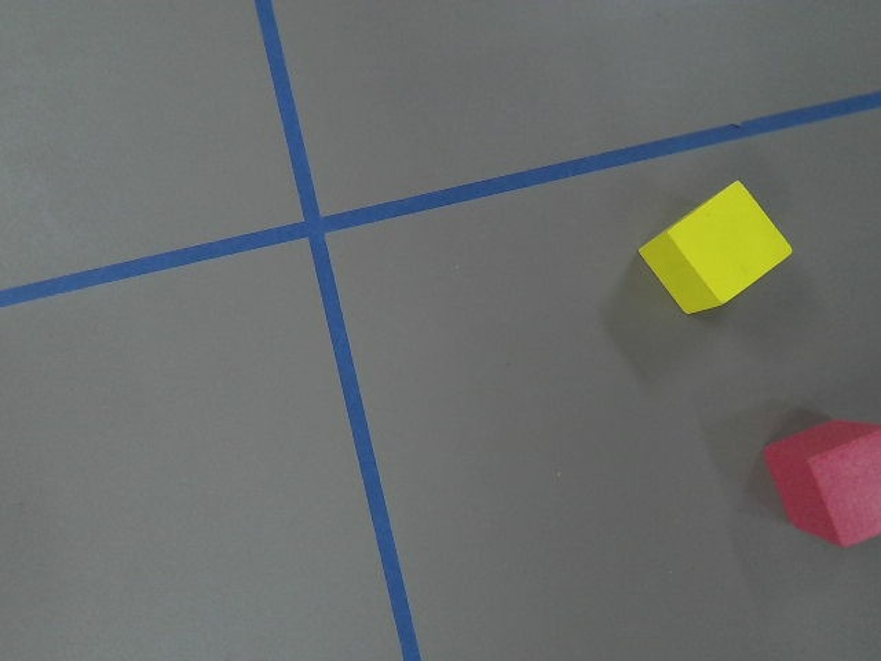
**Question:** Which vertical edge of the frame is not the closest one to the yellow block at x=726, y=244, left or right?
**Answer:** Left.

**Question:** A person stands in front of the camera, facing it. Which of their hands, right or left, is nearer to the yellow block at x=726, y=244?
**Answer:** Left.

